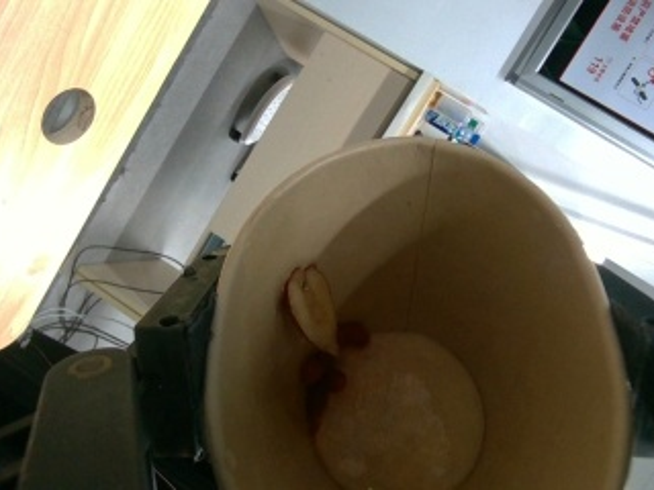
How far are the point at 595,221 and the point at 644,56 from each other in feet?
2.208

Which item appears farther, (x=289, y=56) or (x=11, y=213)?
(x=289, y=56)

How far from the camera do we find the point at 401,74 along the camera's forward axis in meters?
1.435

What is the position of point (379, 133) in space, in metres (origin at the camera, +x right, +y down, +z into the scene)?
(0.173, -0.365, 1.448)

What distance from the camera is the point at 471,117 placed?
1471 millimetres

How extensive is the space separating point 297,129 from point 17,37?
122.9 cm

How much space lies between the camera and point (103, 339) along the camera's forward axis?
5.833 feet

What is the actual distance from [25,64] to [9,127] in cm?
4.8

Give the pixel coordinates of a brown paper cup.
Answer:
(428, 307)

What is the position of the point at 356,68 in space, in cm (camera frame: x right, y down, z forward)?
(10.0, -58.3, 145.9)

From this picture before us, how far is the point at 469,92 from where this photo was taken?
138.5 centimetres

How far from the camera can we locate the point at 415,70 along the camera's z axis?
141.9 centimetres

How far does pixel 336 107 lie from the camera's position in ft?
4.822

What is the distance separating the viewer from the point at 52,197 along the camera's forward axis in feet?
1.311

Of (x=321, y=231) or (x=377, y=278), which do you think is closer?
(x=321, y=231)

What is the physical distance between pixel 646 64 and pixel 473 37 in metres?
0.528

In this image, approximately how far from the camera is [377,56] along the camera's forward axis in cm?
143.5

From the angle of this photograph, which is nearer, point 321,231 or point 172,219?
point 321,231
